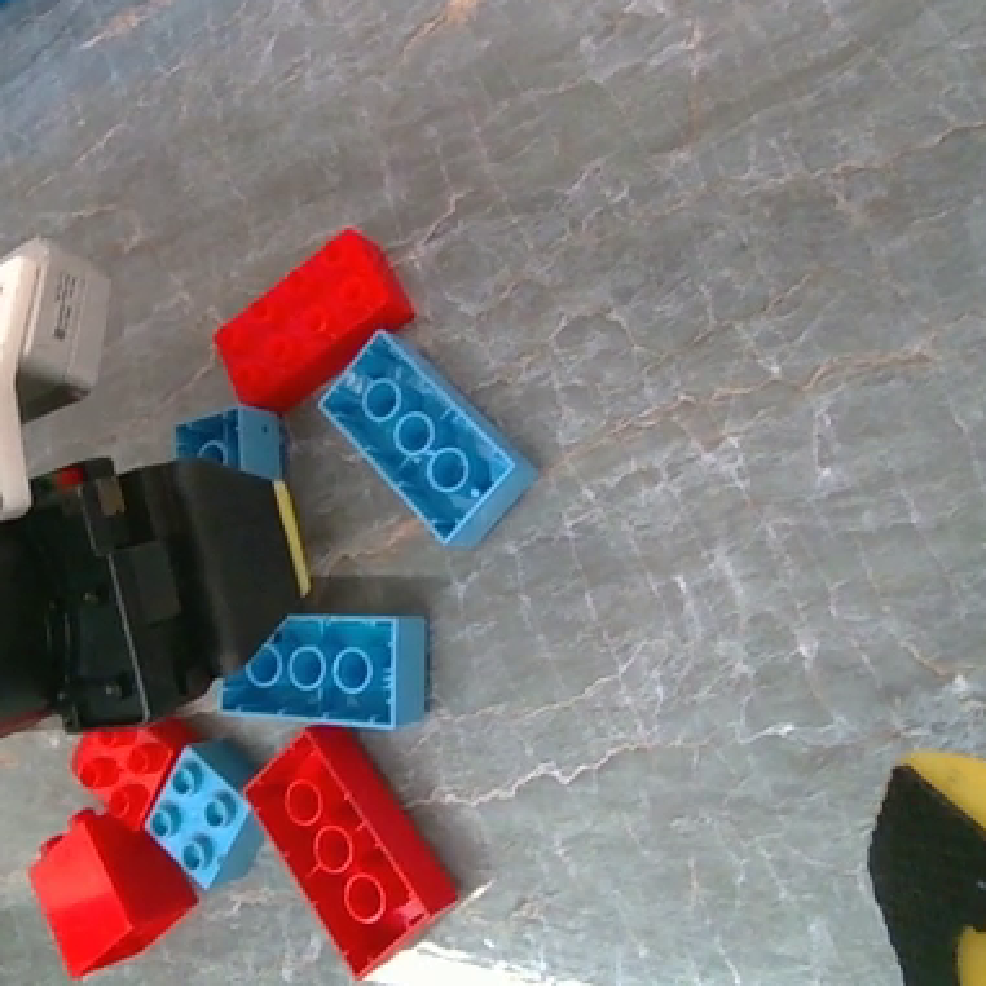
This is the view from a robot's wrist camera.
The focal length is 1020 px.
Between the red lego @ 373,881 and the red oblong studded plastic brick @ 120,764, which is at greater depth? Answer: the red oblong studded plastic brick
